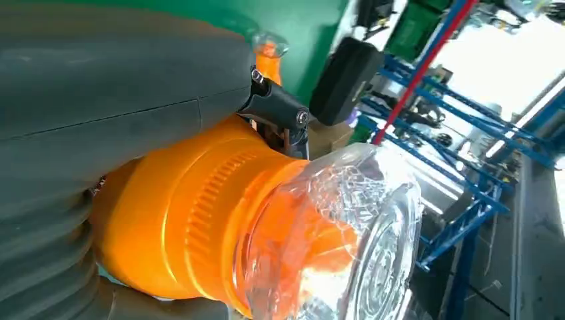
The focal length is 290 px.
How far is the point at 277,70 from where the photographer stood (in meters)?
0.511
